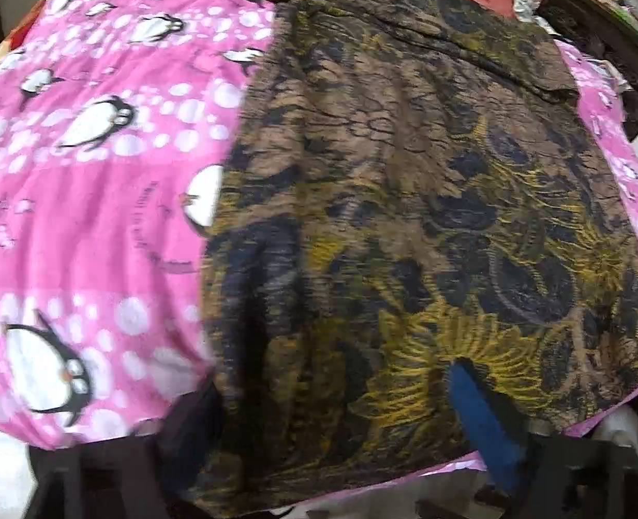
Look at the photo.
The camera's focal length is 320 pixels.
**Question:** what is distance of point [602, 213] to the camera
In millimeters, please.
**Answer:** around 214 millimeters

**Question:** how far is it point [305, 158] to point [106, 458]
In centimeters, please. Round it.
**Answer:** around 13 centimeters

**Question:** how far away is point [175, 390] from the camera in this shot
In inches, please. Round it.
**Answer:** around 4 inches

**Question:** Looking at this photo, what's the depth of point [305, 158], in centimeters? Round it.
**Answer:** around 14 centimeters

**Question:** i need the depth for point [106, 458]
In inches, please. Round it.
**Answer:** around 2 inches

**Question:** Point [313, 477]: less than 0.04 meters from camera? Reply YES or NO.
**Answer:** NO

